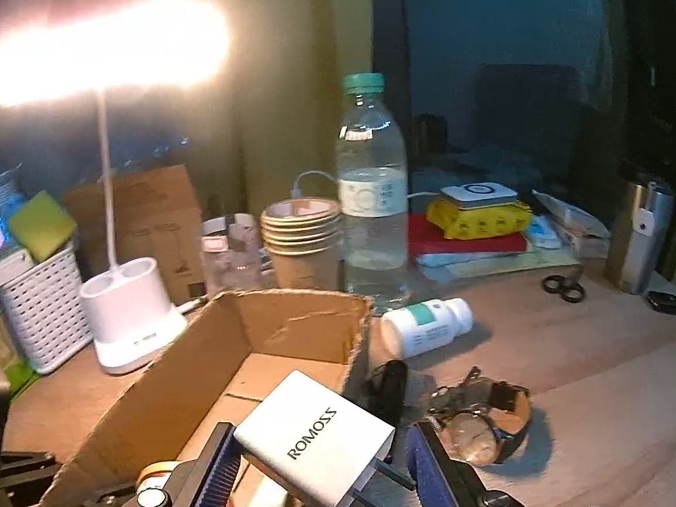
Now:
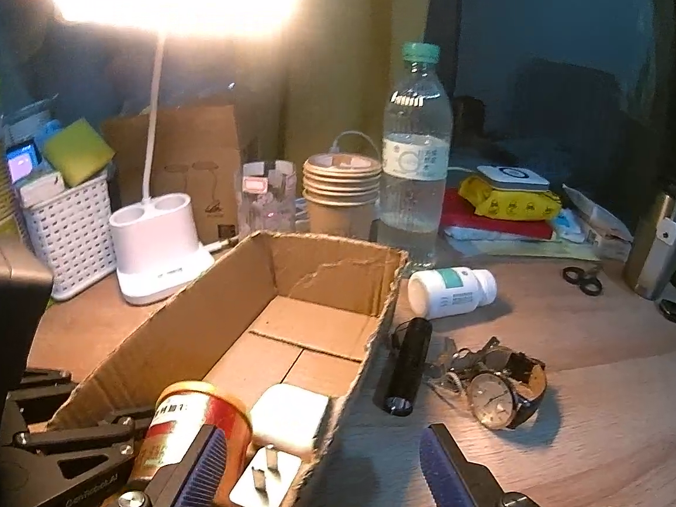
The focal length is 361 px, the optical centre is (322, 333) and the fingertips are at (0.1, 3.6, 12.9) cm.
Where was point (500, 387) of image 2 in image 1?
[480, 425]
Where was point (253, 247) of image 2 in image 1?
[219, 310]
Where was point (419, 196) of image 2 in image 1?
[381, 233]
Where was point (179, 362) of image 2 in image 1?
[157, 436]
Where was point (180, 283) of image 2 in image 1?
[155, 349]
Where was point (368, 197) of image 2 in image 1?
[330, 241]
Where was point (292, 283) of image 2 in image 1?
[263, 340]
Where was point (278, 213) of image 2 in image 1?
[245, 265]
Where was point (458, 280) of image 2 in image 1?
[430, 315]
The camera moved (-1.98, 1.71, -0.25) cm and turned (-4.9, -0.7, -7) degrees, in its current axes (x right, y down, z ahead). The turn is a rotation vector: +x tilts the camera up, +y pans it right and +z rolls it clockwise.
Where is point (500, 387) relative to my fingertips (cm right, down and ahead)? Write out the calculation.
Match in image 1: (480, 425)
Lens distortion: too large to triangulate
Depth ≈ 20.7 cm
Right of the camera ≈ 11.3 cm
Down from the camera ≈ 3.4 cm
From the fingertips = (right, down, depth) − fingertips = (11.3, 3.4, 20.7) − (0.1, 3.6, 12.9) = (11.2, -0.2, 7.8) cm
Would closing now pinch that exact spot? no
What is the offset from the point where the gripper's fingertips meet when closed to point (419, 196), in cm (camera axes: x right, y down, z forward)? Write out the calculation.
Match in image 1: (381, 233)
Lens distortion: too large to triangulate
Depth ≈ 30.4 cm
Right of the camera ≈ 8.9 cm
Down from the camera ≈ -12.5 cm
From the fingertips = (right, down, depth) − fingertips = (8.9, -12.5, 30.4) − (0.1, 3.6, 12.9) = (8.8, -16.1, 17.5) cm
Would closing now pinch that exact spot? no
